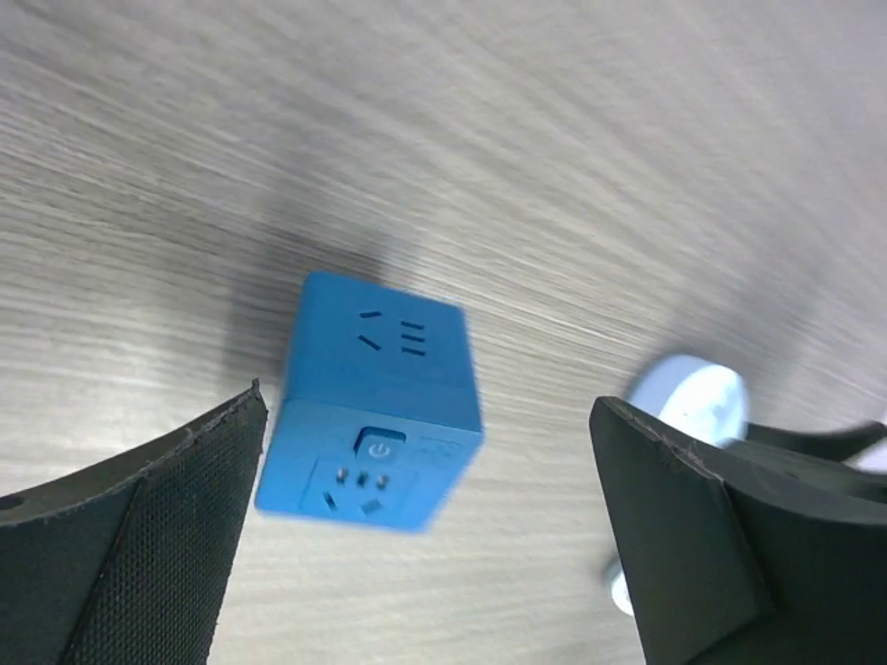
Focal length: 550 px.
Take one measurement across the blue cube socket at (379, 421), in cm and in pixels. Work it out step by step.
Physical span ≈ 7.3 cm
Opposite edges: (357, 522), (408, 294)
Apparent span = √((408 - 357)² + (522 - 294)²) = 234 px
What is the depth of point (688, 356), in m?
0.35
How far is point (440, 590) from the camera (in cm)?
31.2
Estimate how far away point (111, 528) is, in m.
0.08
